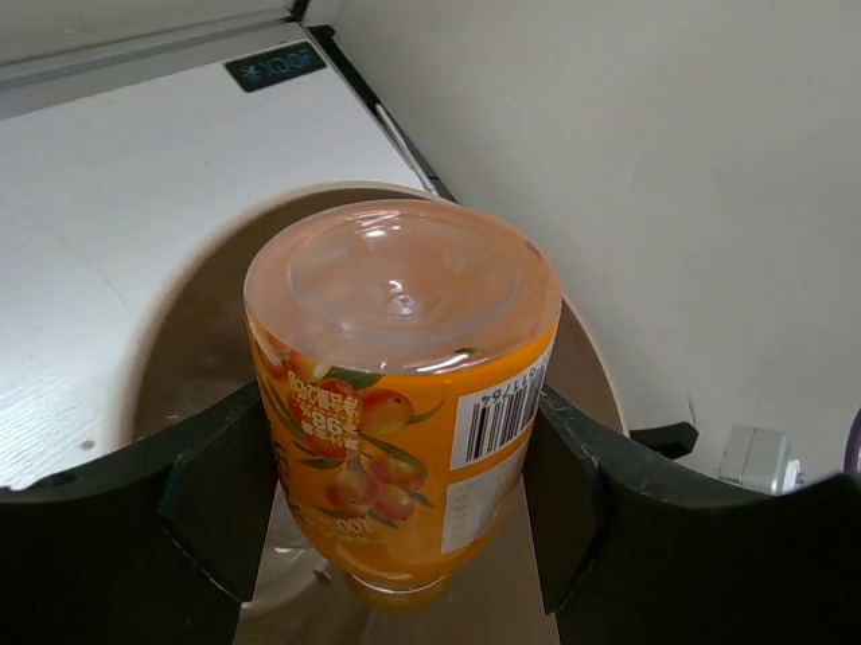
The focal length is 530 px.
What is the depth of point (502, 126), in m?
0.560
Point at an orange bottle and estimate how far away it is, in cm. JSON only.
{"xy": [405, 315], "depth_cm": 10.3}
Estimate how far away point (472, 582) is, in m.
0.235
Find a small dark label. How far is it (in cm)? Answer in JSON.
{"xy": [261, 70], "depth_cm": 49.5}
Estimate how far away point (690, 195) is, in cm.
48.3
